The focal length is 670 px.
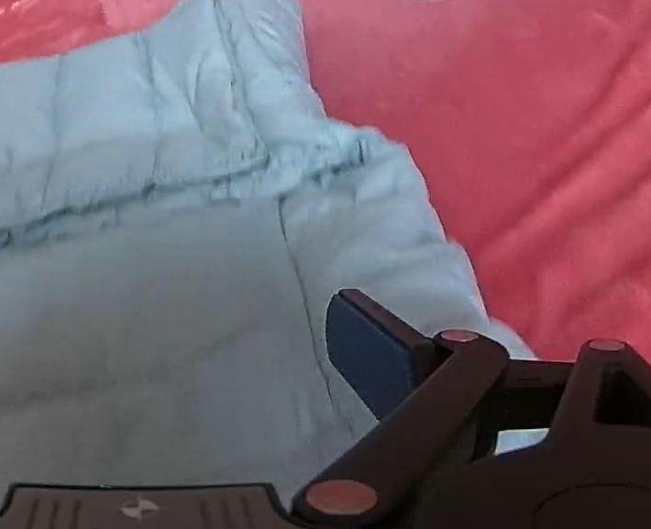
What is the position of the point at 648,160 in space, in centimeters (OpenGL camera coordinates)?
(13.0, 3.4, -24.7)

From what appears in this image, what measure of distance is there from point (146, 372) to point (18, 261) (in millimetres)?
92

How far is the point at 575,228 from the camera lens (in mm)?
234

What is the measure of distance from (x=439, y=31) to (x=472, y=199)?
14.0 cm

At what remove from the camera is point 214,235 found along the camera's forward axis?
0.847ft

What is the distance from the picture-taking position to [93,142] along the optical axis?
0.965 ft

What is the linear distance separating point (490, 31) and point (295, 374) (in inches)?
9.06

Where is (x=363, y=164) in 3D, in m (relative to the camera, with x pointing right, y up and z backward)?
(0.016, 0.040, -0.274)

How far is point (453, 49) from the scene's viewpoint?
0.340 meters

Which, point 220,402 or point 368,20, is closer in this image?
point 220,402

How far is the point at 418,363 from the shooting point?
104 mm

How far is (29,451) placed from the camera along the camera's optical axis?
20.2cm

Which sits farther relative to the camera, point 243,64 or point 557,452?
point 243,64

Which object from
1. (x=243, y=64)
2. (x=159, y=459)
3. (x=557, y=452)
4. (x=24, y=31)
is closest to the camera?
(x=557, y=452)

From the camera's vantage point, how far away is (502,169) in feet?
0.877

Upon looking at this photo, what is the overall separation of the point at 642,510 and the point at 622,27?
1.034ft

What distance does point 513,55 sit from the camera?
32.4 cm

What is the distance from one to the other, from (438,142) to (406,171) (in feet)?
0.126

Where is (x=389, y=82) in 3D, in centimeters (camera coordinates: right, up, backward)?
(3.4, 8.9, -33.4)

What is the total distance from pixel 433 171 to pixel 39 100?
7.83 inches

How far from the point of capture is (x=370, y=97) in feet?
1.073

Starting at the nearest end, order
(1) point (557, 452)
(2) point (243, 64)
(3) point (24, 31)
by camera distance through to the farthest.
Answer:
(1) point (557, 452) → (2) point (243, 64) → (3) point (24, 31)

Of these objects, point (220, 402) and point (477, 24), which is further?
point (477, 24)
